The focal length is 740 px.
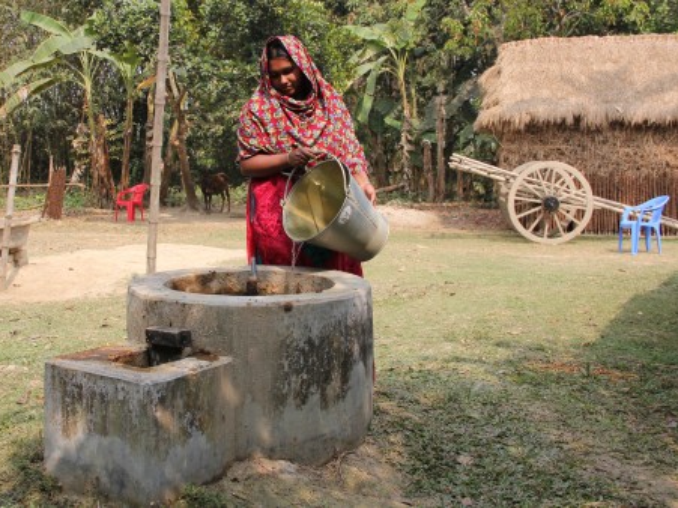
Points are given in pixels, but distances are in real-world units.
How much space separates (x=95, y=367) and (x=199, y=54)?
43.0ft

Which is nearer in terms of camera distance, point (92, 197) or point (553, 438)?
point (553, 438)

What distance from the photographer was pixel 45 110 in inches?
835

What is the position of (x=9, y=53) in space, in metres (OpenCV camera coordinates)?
(-8.86, -5.41, 19.38)

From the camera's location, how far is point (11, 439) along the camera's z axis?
122 inches

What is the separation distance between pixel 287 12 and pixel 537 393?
1209 cm

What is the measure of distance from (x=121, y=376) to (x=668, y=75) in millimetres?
14196

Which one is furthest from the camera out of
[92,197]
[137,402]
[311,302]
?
[92,197]

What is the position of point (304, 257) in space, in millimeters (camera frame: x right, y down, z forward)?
(-175, 19, 3705)

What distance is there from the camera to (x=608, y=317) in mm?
6203

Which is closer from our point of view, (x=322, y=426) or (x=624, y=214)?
(x=322, y=426)

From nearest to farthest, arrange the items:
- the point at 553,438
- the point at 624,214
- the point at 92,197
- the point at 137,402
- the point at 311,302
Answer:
the point at 137,402, the point at 311,302, the point at 553,438, the point at 624,214, the point at 92,197

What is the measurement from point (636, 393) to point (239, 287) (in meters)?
2.24

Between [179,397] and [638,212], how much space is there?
10.5m

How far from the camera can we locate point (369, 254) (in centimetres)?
338

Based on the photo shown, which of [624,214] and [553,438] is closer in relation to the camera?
[553,438]

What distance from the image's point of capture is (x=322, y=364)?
2872 mm

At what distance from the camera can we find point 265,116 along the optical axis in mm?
3499

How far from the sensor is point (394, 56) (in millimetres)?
18964

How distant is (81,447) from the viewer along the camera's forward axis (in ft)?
8.18

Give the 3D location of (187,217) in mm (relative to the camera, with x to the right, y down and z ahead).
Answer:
(-3563, -865, 17129)

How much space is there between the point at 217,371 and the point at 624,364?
10.0 feet

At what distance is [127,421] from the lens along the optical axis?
2377mm
